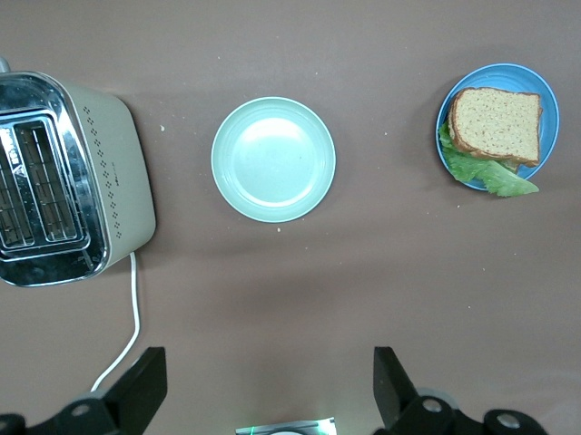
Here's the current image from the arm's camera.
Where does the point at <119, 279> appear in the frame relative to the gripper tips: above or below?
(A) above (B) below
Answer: A
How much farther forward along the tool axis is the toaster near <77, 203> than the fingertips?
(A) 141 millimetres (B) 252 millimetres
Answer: B
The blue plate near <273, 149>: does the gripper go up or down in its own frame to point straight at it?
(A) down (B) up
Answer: B
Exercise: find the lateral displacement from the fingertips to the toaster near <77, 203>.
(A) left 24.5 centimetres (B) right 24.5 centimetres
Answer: A
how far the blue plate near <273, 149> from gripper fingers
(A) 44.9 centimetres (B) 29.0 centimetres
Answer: A
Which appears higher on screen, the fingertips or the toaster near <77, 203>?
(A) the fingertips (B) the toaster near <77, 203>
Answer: B
